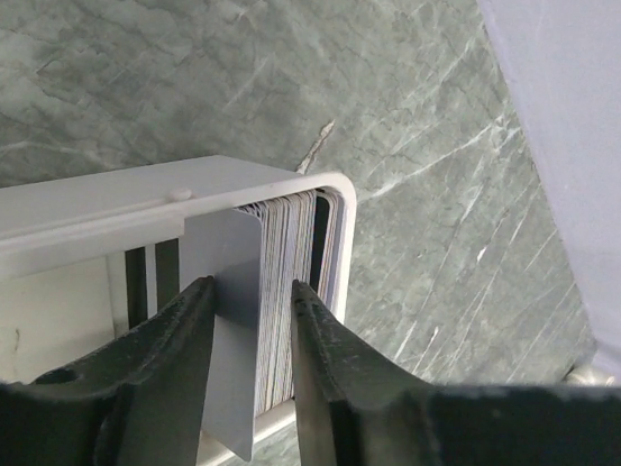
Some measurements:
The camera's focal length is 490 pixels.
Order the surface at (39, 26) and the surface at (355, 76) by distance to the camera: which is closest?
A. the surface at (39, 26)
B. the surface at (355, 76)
A.
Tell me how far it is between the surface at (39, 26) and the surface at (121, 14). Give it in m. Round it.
0.03 metres
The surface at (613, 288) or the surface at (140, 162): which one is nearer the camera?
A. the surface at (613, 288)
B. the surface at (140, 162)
B.
